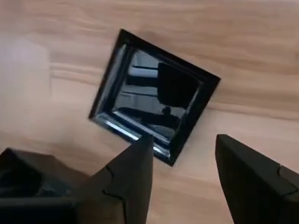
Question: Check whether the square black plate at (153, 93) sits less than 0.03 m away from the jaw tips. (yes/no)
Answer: no

